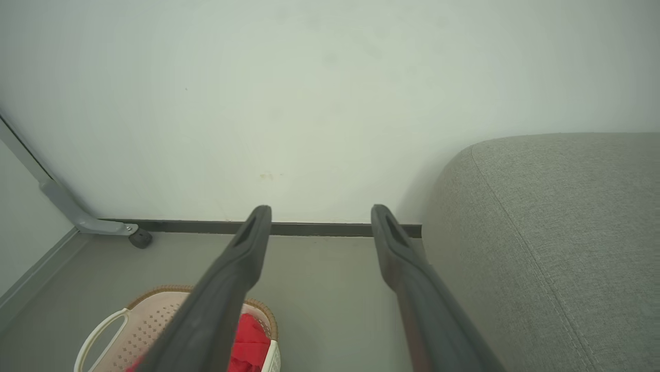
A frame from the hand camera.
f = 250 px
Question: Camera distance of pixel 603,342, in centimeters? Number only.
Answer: 18

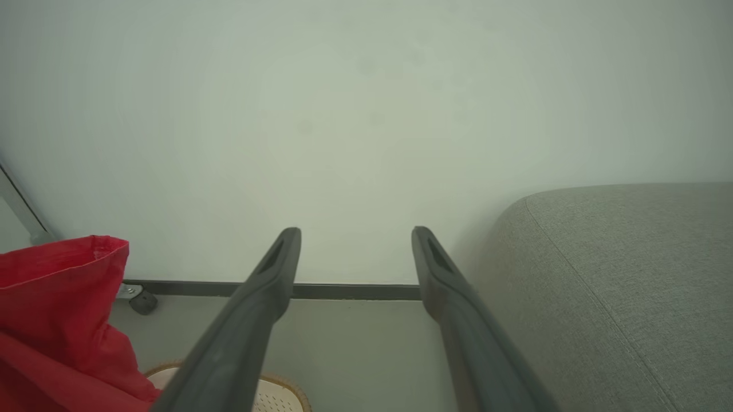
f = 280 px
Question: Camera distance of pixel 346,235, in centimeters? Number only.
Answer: 58

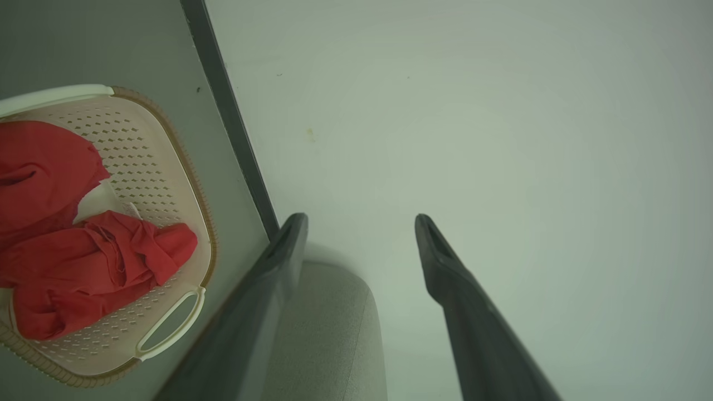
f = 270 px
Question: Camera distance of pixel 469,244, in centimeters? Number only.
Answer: 65

